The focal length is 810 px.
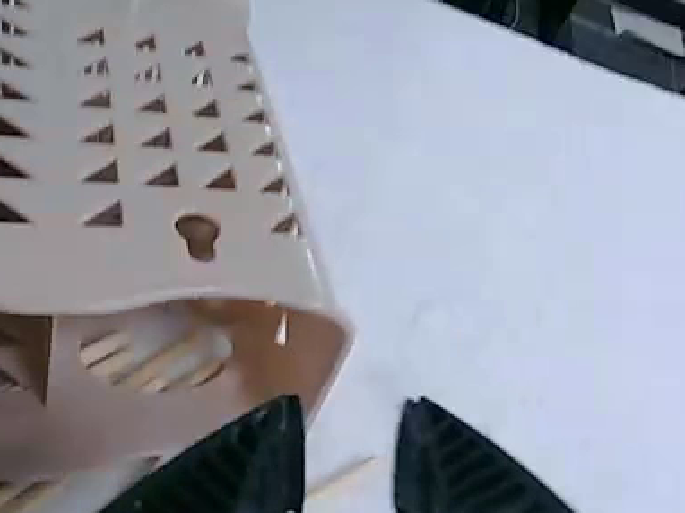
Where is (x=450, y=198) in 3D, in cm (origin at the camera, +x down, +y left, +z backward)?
(-2.8, -5.1, -38.8)

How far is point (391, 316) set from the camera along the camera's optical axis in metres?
0.333

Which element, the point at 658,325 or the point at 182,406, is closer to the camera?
the point at 182,406

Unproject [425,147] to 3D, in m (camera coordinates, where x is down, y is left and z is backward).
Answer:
(-0.053, -0.041, -0.404)

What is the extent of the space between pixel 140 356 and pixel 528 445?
15.1 cm

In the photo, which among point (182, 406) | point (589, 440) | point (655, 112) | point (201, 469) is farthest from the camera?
point (655, 112)

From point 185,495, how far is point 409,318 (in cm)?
23.4

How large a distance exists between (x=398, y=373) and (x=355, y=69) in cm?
18.1

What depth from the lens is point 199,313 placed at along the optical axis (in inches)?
10.88

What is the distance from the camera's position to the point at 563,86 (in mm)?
470

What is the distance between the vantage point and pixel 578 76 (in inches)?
18.90

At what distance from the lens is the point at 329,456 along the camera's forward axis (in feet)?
0.929

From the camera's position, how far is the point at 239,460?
11.5 centimetres

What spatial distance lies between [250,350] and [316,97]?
6.81 inches

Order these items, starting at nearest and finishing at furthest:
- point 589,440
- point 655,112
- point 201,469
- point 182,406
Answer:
point 201,469 → point 182,406 → point 589,440 → point 655,112

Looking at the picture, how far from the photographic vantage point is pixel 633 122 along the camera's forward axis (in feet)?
1.541

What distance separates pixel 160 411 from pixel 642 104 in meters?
0.356

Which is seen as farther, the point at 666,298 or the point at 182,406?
the point at 666,298

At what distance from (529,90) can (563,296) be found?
5.59 inches

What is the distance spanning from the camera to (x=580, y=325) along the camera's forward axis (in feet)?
1.185

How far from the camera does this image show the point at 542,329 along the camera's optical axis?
1.159 ft

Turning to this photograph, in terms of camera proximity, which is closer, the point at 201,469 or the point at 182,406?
the point at 201,469

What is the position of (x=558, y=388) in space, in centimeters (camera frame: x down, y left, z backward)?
(5.4, -8.9, -33.5)
